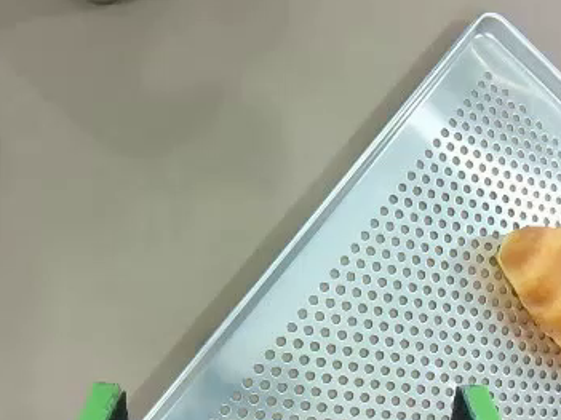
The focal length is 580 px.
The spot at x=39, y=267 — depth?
249 millimetres.
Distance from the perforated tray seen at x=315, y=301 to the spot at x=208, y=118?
100 millimetres.
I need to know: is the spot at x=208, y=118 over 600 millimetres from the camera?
No.
